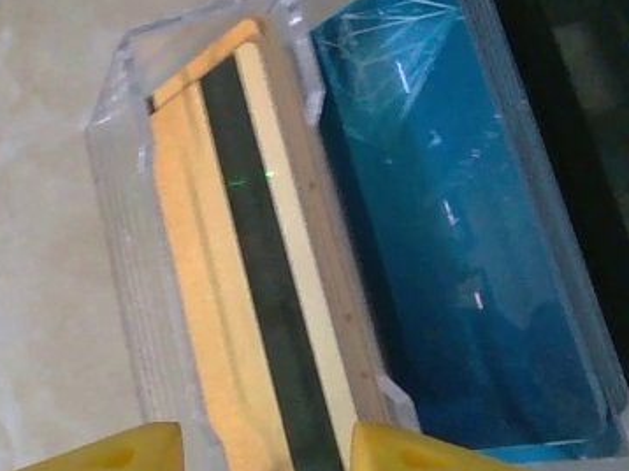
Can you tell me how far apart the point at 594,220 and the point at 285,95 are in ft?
0.194

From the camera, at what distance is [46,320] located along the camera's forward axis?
16.4 centimetres

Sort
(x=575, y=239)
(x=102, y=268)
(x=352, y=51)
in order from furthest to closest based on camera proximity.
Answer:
(x=102, y=268), (x=352, y=51), (x=575, y=239)

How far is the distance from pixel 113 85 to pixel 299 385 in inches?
3.34

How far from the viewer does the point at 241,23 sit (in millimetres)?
131

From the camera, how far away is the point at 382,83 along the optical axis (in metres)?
0.132

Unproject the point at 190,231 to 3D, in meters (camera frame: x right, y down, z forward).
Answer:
(-0.026, -0.001, 0.142)

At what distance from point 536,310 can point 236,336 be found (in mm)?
55

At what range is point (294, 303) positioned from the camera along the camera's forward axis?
0.412 feet

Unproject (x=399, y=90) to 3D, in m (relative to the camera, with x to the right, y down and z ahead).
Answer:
(0.016, -0.027, 0.130)

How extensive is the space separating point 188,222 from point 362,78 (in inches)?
1.80

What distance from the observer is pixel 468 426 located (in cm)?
12.5

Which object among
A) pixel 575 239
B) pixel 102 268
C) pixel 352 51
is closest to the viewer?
pixel 575 239

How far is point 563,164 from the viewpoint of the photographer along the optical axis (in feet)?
0.418

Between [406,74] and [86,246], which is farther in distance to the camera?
[86,246]

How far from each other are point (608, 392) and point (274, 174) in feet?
0.216

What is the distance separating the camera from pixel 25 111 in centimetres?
17.2

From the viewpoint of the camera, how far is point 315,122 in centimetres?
12.8

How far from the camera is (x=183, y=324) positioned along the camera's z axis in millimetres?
140

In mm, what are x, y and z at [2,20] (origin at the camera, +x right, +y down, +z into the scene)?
(-83, -57, 176)

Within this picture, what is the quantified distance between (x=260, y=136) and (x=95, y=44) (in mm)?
74

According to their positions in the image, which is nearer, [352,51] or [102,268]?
[352,51]

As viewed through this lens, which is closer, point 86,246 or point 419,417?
point 419,417
